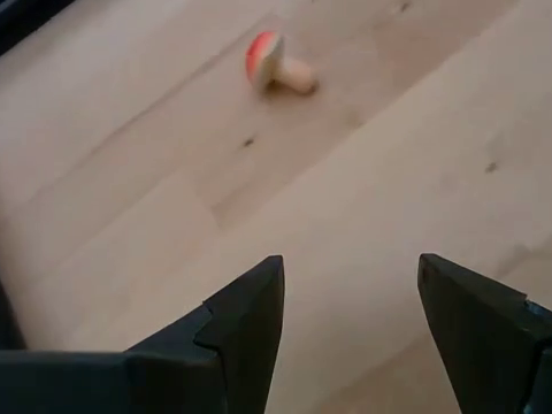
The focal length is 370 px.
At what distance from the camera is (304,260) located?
0.17m

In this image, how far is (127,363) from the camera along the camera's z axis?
0.124 ft

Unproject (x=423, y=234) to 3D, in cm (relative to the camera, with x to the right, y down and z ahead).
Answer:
(6.5, 1.2, 15.8)

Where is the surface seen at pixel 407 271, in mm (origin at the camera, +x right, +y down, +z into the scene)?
(57, 28, 155)

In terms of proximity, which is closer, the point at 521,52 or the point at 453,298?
the point at 453,298

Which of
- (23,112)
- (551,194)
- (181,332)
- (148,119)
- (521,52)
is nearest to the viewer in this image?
(181,332)

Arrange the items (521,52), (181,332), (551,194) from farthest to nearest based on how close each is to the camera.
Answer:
(521,52)
(551,194)
(181,332)

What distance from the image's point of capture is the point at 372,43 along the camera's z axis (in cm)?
19.4

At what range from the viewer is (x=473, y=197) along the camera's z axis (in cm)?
15.6

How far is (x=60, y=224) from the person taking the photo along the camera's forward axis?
215mm

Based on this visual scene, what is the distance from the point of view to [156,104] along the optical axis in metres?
0.22

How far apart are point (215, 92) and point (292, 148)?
0.195 feet

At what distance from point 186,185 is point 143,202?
2.5cm

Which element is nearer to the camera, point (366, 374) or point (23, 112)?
point (366, 374)

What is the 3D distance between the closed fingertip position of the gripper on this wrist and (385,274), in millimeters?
57

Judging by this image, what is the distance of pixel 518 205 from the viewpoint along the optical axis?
0.492ft

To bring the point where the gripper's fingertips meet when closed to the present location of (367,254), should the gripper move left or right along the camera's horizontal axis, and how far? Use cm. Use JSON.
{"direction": "right", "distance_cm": 1.9}

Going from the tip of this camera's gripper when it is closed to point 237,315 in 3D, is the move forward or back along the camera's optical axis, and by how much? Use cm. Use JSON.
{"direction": "back", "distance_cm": 3.8}

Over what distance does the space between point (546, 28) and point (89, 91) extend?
10.11 inches

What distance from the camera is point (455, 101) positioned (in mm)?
172

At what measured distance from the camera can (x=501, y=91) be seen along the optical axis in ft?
0.55

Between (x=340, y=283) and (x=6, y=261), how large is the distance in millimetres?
184

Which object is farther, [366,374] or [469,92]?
[469,92]

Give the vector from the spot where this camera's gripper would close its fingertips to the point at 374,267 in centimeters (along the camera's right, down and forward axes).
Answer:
(2.2, 0.6, 5.2)

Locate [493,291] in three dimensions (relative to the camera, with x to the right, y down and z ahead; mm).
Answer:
(46, 18, 73)

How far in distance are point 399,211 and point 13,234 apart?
0.689 ft
